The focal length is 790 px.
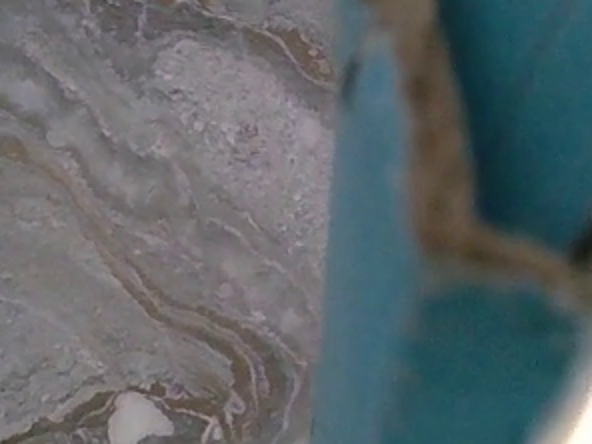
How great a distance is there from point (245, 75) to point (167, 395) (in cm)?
11.9

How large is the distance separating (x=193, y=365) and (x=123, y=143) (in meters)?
0.08

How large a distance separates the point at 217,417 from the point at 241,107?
11.0cm

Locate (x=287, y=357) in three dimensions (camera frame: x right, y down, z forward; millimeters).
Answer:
(-3, 49, 280)

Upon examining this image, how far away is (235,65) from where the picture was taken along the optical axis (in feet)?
0.95

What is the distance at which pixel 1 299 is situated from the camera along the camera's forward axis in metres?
0.23

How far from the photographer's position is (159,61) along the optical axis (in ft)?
0.89

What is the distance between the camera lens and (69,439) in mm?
229

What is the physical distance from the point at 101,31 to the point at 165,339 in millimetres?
102

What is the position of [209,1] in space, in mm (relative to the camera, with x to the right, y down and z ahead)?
(-31, -78, 288)

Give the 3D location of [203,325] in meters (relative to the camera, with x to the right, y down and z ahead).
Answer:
(-0.031, 0.035, 0.263)

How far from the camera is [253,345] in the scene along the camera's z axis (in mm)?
272

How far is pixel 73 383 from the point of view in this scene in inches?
9.18

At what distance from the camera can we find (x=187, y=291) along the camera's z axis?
0.26m

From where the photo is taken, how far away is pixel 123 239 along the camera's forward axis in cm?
25.2

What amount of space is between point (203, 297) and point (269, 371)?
3.6 cm

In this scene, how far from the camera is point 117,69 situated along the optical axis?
262 mm

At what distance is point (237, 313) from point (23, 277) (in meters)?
0.07
